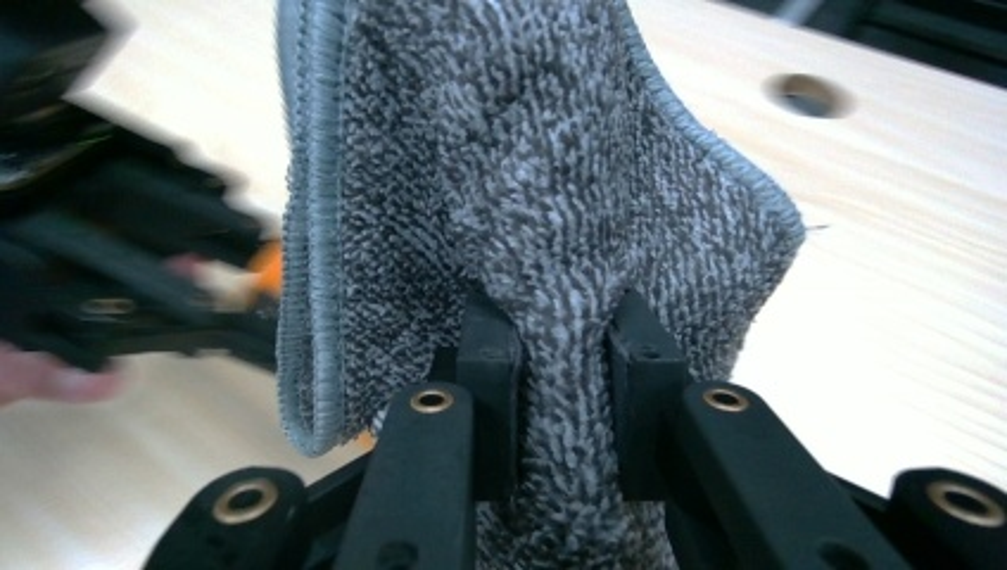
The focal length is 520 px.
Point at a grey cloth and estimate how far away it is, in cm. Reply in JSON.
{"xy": [509, 167], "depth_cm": 8.1}
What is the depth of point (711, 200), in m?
0.099
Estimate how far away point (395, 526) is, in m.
0.050
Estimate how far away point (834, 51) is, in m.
0.395
